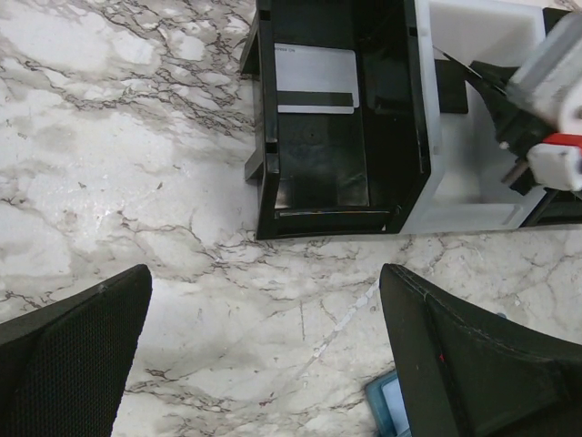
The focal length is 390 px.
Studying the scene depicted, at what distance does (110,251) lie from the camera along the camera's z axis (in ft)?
0.952

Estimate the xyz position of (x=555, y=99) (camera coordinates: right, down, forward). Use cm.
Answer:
(10.9, -4.9, 16.3)

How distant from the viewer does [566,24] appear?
17.0cm

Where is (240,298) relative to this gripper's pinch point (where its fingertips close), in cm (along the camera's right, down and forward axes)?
(-3.1, 4.3, 16.4)

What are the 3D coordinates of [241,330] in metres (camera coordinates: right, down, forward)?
(-0.039, 0.088, 0.311)

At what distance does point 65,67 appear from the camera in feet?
0.968

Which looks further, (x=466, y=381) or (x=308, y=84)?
(x=308, y=84)

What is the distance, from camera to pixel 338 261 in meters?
0.339

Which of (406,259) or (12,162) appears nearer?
(12,162)

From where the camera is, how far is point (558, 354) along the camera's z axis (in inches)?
2.52

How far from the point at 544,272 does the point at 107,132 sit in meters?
0.427

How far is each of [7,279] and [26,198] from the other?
5.8 centimetres

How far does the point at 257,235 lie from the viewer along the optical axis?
0.292m

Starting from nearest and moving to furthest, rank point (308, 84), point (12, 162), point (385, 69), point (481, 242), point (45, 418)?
1. point (45, 418)
2. point (12, 162)
3. point (385, 69)
4. point (308, 84)
5. point (481, 242)

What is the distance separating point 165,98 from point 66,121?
74mm

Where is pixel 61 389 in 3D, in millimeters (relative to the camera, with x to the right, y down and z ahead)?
(-51, 38, 86)

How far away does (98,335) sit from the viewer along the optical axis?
0.339 ft

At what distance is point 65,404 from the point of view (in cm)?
8.8

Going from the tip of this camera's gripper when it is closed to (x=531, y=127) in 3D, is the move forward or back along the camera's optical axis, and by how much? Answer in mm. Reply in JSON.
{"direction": "forward", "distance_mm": 22}

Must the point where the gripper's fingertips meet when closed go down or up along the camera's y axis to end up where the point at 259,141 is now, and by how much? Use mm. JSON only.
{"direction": "up", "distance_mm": 73}

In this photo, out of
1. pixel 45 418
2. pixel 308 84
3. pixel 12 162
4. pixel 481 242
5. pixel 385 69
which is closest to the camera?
pixel 45 418

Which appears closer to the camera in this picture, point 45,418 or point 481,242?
point 45,418

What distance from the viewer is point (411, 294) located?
116 millimetres

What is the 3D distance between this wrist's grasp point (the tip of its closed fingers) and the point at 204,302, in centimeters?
17.2

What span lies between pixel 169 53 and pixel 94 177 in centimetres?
11.7

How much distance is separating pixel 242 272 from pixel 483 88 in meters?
0.226

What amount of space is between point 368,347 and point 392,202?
4.99 inches
